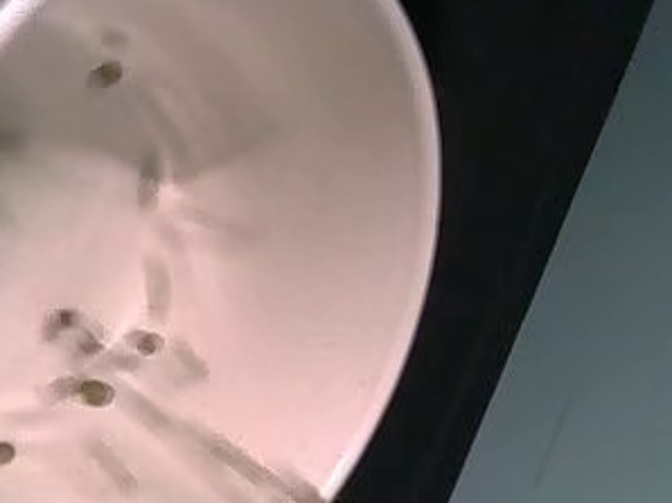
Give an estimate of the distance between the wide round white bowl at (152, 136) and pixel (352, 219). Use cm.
I'd say 5.1 centimetres.
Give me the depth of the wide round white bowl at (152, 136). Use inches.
8.4 inches from the camera.
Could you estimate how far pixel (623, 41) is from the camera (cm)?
That's 46.1 centimetres.
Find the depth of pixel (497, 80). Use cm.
Estimated at 36.9 centimetres.
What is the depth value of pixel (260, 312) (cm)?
I'd estimate 22.0 centimetres.
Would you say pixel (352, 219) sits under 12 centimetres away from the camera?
nope
